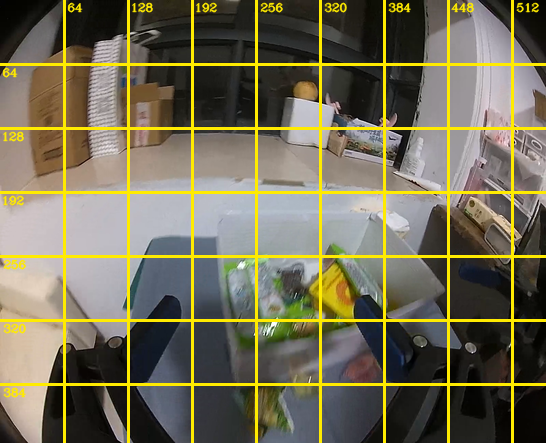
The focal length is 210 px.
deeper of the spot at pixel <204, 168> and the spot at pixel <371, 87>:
The spot at pixel <371, 87>
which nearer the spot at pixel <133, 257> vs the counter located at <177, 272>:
The counter located at <177, 272>
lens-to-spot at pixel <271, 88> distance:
29 in
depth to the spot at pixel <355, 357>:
10 in
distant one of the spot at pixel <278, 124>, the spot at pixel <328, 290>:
The spot at pixel <278, 124>
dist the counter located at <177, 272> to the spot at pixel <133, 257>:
7 in
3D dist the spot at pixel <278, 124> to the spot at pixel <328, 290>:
31 in
